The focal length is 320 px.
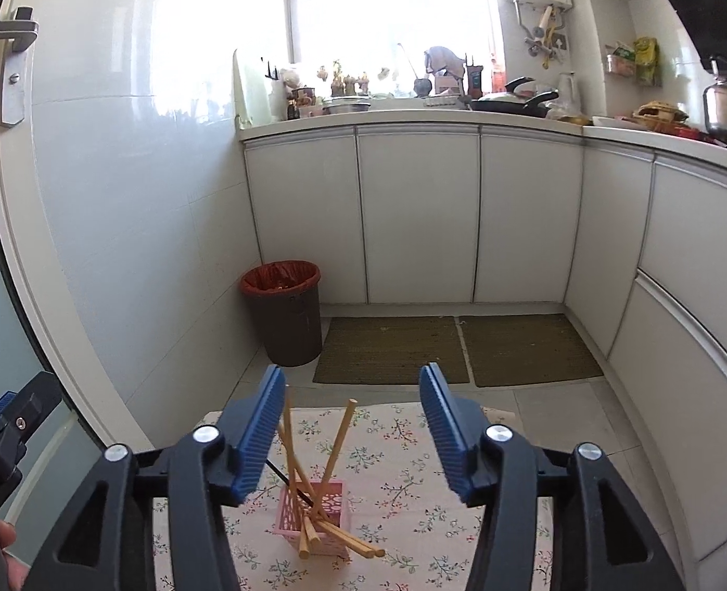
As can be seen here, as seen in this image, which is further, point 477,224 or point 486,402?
point 477,224

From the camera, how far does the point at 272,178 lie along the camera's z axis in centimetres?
102.8

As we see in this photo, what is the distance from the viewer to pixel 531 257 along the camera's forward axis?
41.80 inches

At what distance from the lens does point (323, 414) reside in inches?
20.65

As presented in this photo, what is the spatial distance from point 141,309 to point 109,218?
210 millimetres

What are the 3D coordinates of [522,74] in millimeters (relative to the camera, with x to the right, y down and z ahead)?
(789, -1079, 1154)

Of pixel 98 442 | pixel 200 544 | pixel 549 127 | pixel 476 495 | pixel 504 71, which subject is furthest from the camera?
pixel 504 71

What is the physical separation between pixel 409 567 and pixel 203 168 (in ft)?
3.253

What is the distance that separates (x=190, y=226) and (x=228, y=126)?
39.4cm

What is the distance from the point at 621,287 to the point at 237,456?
1.033 metres

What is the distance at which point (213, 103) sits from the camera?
2.529 feet

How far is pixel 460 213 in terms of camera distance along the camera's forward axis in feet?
3.345

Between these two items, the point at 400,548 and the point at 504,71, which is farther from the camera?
the point at 504,71

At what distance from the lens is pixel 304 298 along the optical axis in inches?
37.78

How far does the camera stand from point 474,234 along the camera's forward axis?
1048 millimetres

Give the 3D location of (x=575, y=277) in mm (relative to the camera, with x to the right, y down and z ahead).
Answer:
(805, -68, 1024)

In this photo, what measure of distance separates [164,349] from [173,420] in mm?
184

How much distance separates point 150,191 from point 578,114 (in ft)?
5.346

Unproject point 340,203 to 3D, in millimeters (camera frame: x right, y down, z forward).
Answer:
(-78, -310, 1051)

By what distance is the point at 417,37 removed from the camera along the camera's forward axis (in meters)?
1.235

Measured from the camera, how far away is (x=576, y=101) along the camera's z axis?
105.0cm

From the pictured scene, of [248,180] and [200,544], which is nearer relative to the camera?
[200,544]

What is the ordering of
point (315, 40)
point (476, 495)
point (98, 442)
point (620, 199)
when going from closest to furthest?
1. point (476, 495)
2. point (98, 442)
3. point (620, 199)
4. point (315, 40)
